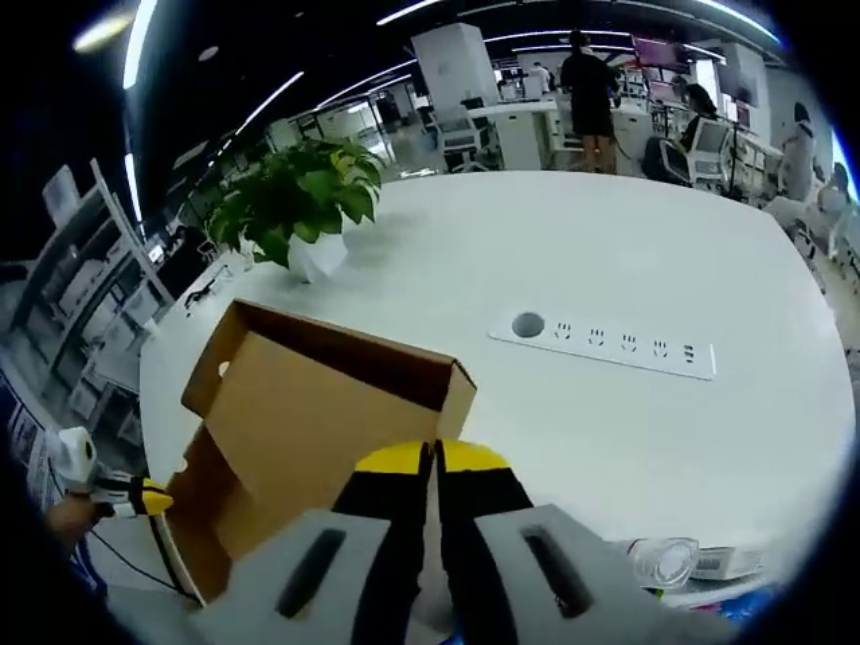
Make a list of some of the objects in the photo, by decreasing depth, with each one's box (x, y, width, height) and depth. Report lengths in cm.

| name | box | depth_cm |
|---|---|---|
| white office chair | [435, 106, 55, 66] | 258.8 |
| white desk | [469, 99, 89, 72] | 227.2 |
| white office chair | [551, 94, 32, 58] | 204.5 |
| green potted plant | [206, 140, 177, 141] | 43.4 |
| white power strip panel | [488, 310, 228, 70] | 26.6 |
| open cardboard box | [167, 301, 309, 301] | 19.7 |

